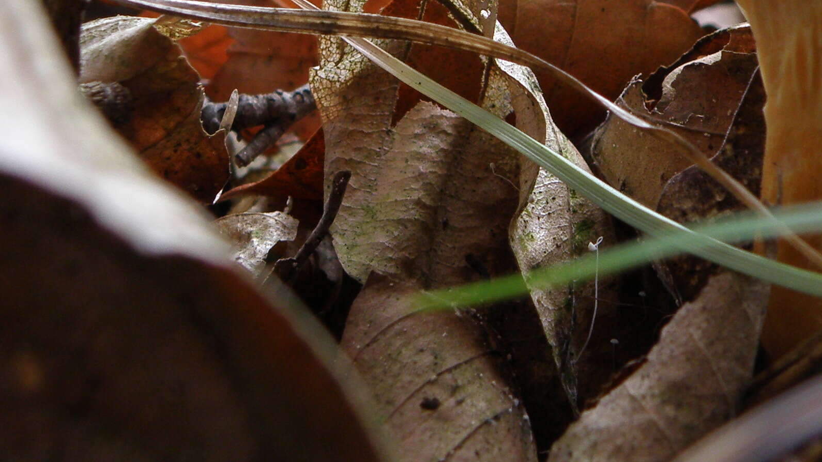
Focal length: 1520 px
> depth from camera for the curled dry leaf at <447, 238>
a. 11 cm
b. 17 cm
a.
